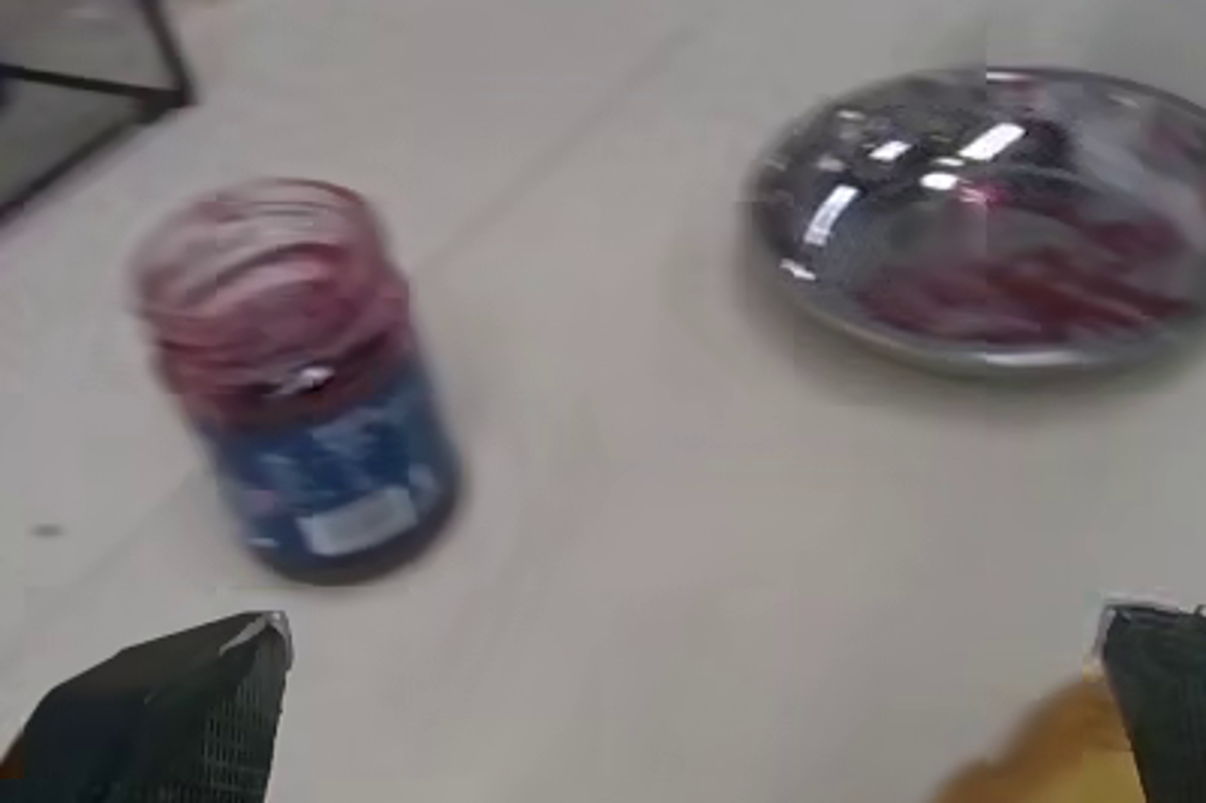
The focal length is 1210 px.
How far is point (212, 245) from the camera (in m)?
0.249
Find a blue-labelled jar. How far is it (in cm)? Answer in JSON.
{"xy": [272, 284], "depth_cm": 24.3}
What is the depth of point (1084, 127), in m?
0.349
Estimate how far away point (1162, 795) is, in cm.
9.1
